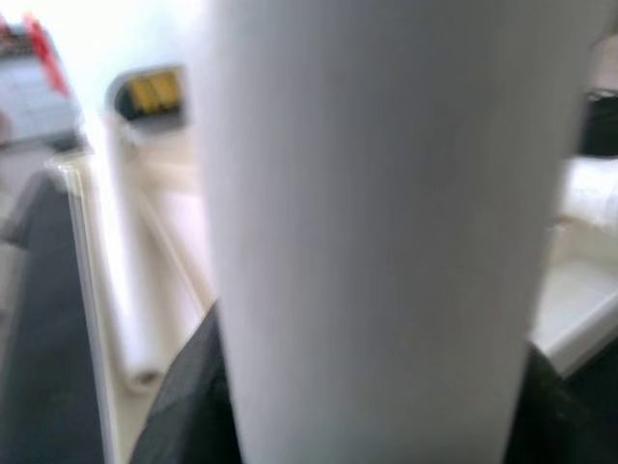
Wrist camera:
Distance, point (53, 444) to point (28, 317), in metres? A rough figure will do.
0.10

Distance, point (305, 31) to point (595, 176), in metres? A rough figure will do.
0.23

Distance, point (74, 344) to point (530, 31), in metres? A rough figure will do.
0.25

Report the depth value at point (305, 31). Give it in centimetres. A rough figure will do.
4

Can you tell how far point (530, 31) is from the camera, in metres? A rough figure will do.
0.04

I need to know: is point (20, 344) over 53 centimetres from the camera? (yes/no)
No

